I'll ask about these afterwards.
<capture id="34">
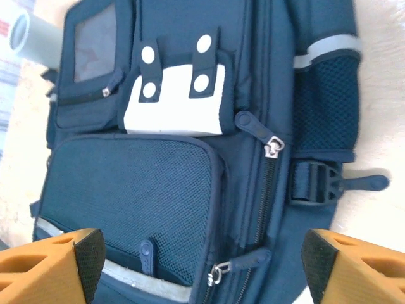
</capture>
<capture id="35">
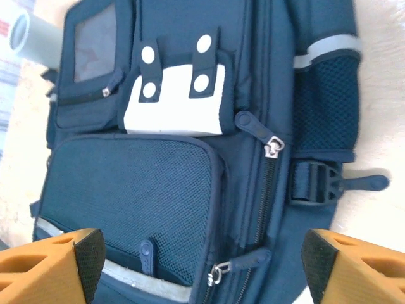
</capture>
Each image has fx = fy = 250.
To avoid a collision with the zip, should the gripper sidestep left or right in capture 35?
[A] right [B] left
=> A
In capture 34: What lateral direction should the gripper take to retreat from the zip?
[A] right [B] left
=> A
